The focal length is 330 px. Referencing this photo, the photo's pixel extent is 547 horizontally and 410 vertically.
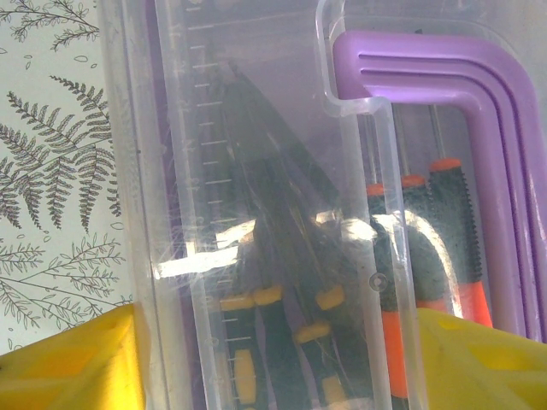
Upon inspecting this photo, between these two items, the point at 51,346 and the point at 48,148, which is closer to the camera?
the point at 51,346

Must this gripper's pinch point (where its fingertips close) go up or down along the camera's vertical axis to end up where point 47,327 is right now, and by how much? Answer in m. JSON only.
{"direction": "down", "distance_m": 0.044}

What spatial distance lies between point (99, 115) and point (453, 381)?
227 millimetres

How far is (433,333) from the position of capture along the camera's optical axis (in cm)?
8.0

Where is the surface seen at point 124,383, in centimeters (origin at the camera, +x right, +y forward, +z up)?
(-3.6, 7.9, -4.3)

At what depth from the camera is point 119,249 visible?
211 millimetres

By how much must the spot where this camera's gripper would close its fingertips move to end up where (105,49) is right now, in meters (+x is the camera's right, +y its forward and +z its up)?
(-0.111, 0.118, 0.134)

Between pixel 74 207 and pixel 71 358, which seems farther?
pixel 74 207

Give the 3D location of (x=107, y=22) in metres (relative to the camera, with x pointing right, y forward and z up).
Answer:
(-0.108, 0.211, 0.117)

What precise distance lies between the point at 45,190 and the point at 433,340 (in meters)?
0.232

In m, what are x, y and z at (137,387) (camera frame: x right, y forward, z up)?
(-0.036, 0.085, -0.047)

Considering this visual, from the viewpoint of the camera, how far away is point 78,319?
8.32 inches

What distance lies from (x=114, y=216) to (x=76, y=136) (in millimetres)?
57

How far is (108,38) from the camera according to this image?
21.1 centimetres

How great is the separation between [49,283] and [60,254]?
19mm

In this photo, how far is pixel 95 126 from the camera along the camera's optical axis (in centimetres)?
21.1

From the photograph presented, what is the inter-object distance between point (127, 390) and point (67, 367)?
0.018 meters

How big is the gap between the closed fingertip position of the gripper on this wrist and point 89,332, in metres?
0.049

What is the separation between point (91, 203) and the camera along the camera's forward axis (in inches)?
8.32

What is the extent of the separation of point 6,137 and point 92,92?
63 mm

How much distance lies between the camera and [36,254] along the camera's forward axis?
0.693 ft

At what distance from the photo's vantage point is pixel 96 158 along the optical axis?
21.1 cm

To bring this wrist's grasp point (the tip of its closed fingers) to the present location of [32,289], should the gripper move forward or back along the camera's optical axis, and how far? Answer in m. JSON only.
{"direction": "forward", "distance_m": 0.118}

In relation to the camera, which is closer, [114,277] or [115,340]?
[115,340]

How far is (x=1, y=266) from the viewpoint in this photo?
0.693 feet
